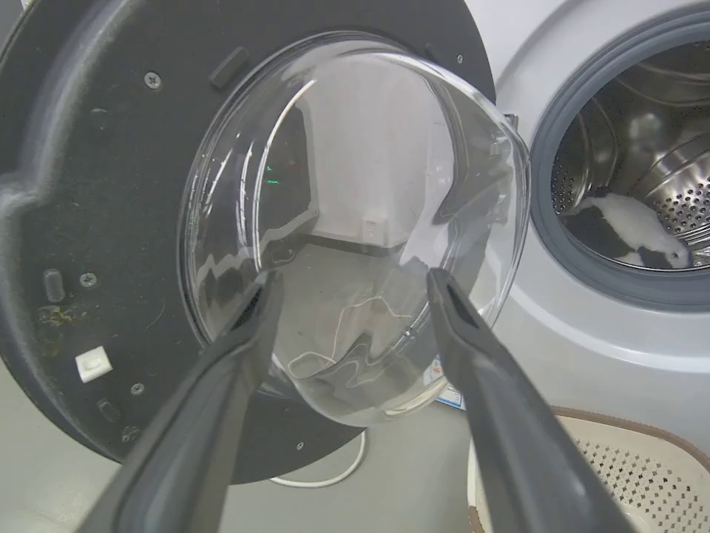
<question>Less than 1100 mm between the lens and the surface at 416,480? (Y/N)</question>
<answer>Y.</answer>
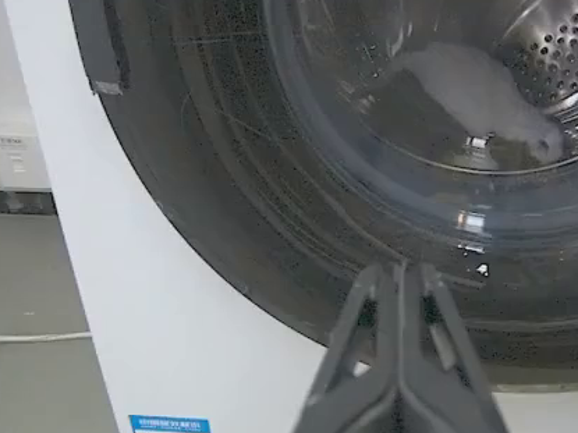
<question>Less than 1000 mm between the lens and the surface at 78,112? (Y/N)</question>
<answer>Y.</answer>
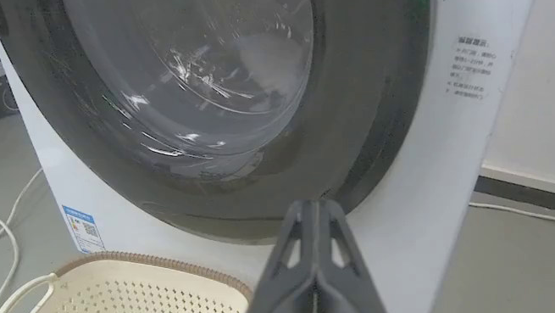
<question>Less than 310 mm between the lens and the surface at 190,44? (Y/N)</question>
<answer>N.</answer>
